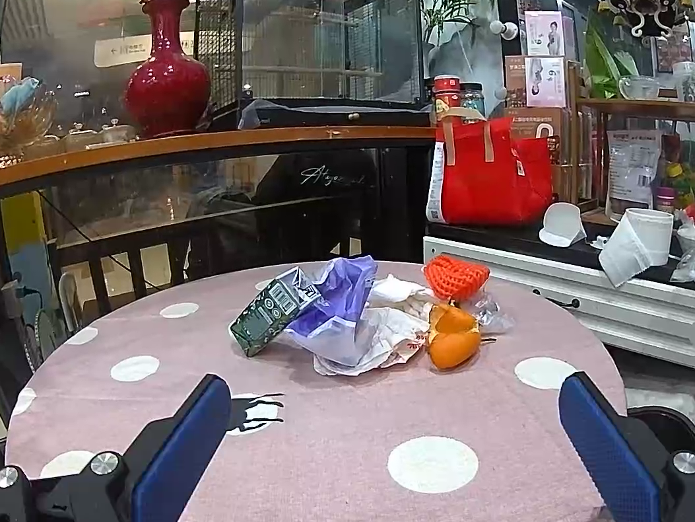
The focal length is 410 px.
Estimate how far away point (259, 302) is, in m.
0.436
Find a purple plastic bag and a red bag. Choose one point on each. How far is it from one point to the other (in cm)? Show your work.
Purple plastic bag: pixel (336, 300), depth ≈ 43.5 cm
Red bag: pixel (495, 174), depth ≈ 91.9 cm
Gap in the image plane ≈ 38.6 cm
Depth gap = 91.9 - 43.5 = 48.4 cm
Distance = √(gap in the image plane² + depth gap²) = √(38.6² + 48.4²) = 61.9 cm
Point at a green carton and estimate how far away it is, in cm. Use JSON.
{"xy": [270, 312], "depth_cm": 43.2}
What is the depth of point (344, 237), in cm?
169.0
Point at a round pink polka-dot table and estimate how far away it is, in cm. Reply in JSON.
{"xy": [330, 498], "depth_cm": 26.0}
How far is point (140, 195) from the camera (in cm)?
118.0
